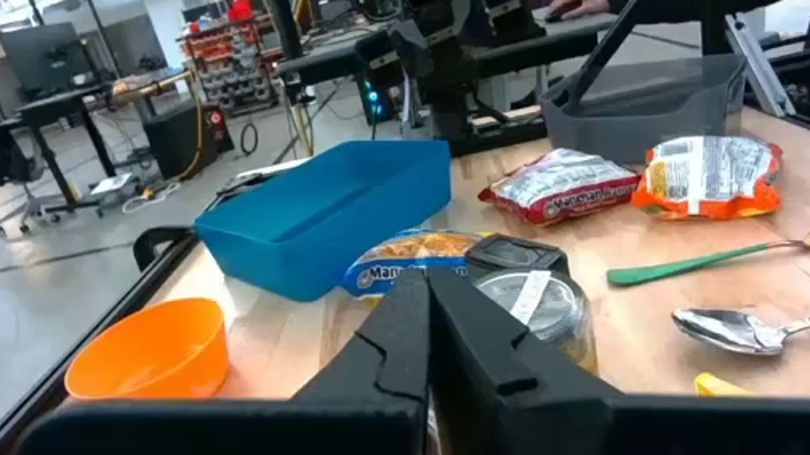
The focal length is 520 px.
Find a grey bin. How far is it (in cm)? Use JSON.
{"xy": [652, 87], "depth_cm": 65.5}
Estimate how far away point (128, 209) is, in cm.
407.0
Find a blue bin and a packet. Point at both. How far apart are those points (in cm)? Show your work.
Blue bin: at (261, 242), depth ~ 46.7 cm
Packet: at (713, 173), depth ~ 43.1 cm
Offset in the image plane ~ 39.0 cm
Depth offset = 46.7 - 43.1 = 3.6 cm
Straight-line distance = sqrt(offset in the image plane**2 + depth offset**2) = sqrt(39.0**2 + 3.6**2) = 39.2 cm
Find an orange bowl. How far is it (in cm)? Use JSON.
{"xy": [154, 358], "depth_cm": 43.7}
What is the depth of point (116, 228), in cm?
371.2
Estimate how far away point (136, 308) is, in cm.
54.7
